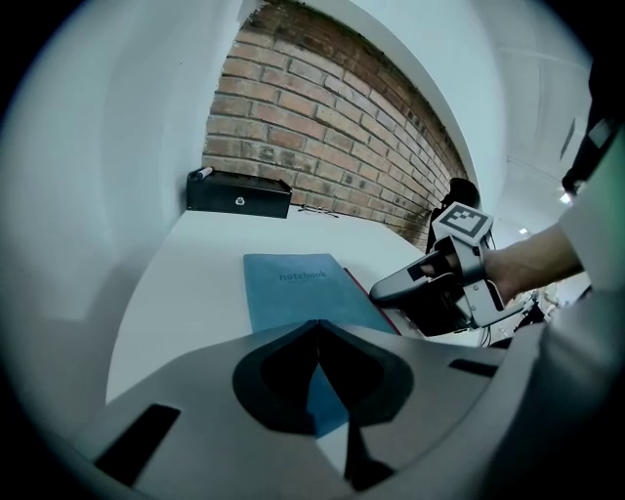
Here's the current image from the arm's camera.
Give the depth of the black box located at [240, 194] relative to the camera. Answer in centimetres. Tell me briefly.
The black box located at [240, 194] is at a depth of 30.2 centimetres.
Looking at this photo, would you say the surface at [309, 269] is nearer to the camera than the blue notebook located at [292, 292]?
no
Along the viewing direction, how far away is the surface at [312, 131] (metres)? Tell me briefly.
Seen from the camera, the surface at [312, 131] lies at a depth of 0.401 metres.
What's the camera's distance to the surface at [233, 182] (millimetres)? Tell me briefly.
The estimated depth of the surface at [233, 182] from the camera is 298 millimetres.
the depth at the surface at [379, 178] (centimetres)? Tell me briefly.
The distance between the lens and the surface at [379, 178] is 60.9 centimetres.
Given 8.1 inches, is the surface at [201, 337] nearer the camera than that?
yes
